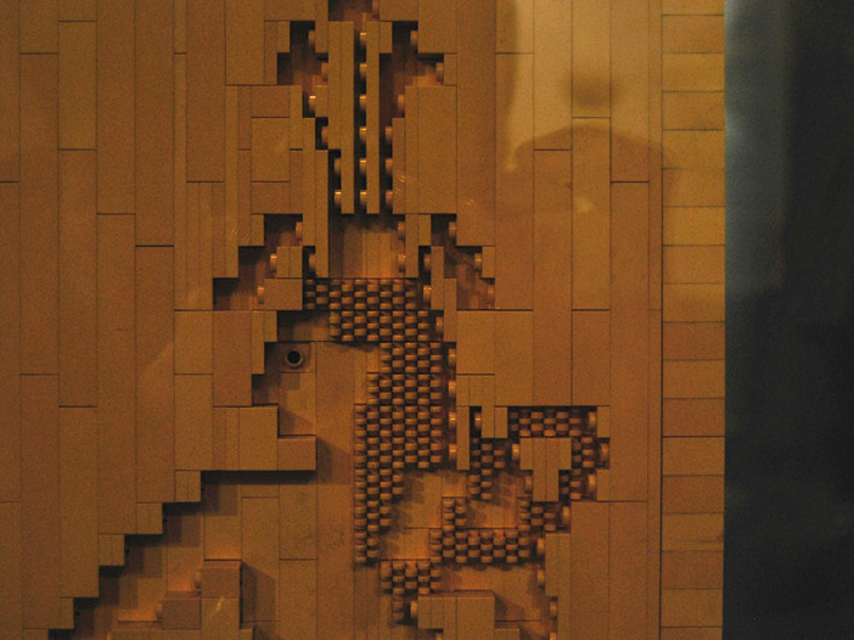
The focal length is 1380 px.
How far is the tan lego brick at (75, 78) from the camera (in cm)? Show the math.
Opposite edges: (78, 22), (77, 149)
Physical size ≈ 3.2 cm
Apparent size = sqrt((78 - 77)^2 + (149 - 22)^2) = 127 px
Distance = focal length * physical size / apparent size = 1380 * 3.2 / 127 = 34.8 cm
